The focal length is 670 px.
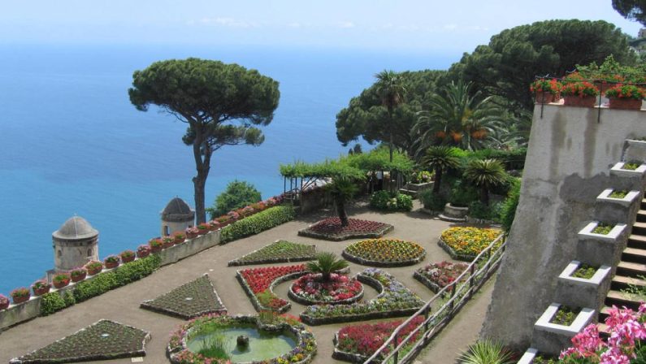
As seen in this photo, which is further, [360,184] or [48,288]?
[360,184]

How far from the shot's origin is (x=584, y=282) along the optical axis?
34.9ft

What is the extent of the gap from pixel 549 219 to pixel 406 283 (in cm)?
1221

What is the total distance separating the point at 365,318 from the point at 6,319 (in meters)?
12.4

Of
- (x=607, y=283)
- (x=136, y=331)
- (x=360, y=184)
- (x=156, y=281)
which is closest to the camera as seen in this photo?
(x=607, y=283)

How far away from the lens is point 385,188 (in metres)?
41.2

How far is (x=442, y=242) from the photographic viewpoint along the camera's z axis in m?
31.0

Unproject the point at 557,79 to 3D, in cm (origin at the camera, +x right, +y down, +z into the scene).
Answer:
(579, -254, 1658)

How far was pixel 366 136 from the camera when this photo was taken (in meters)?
55.0

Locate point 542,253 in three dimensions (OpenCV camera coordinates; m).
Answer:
(4.92, 1.59, 15.02)

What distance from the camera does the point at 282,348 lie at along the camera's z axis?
2138 cm

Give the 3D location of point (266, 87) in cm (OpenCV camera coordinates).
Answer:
(-386, -642, 4541)

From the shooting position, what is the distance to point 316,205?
37.9 m

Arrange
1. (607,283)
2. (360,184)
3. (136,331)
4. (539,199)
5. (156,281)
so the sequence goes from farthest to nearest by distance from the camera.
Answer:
(360,184) > (156,281) > (136,331) > (539,199) > (607,283)

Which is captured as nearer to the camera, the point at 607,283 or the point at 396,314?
the point at 607,283

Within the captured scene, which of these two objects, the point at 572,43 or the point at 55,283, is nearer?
the point at 55,283

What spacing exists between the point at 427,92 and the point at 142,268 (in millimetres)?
31948

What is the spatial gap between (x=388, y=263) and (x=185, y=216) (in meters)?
13.6

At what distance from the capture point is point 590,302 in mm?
10656

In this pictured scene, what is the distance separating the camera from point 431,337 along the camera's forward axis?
14523 millimetres

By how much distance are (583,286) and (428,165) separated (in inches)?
1055

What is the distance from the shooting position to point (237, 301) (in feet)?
83.8

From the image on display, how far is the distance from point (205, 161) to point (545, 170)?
34825mm
